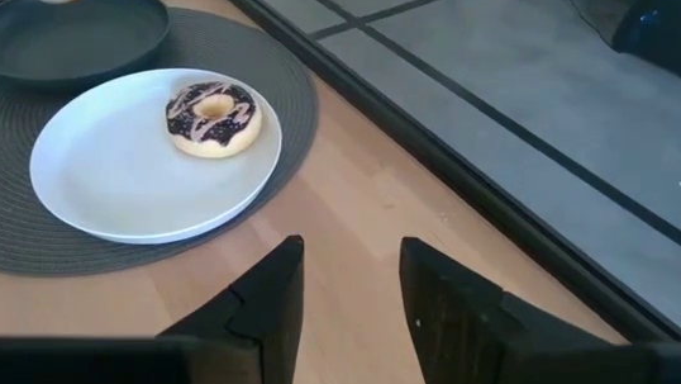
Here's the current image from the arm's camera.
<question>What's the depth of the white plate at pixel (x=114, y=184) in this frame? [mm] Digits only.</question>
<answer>315</answer>
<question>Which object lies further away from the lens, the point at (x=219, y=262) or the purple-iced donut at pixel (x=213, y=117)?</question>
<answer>purple-iced donut at pixel (x=213, y=117)</answer>
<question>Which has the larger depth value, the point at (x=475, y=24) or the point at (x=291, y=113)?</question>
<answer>point at (x=475, y=24)</answer>
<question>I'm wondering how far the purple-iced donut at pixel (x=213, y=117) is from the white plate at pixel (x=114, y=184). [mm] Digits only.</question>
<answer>95</answer>
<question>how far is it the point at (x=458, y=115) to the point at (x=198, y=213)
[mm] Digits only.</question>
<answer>1752</answer>
